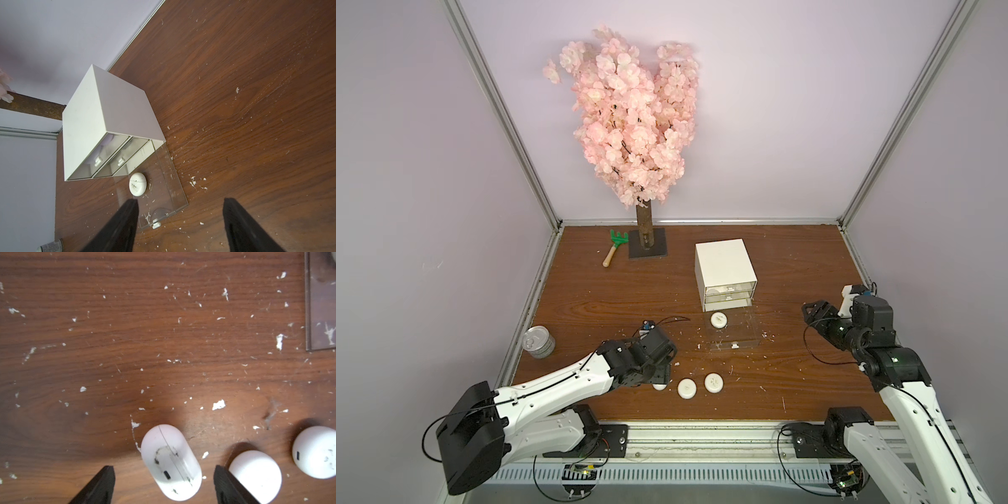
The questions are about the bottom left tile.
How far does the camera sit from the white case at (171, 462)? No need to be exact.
10 cm

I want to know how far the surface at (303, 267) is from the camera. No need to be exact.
15 cm

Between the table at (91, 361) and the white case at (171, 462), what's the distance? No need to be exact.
10 cm

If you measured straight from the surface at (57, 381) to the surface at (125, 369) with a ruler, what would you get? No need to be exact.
6 cm

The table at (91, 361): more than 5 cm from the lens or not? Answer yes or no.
yes

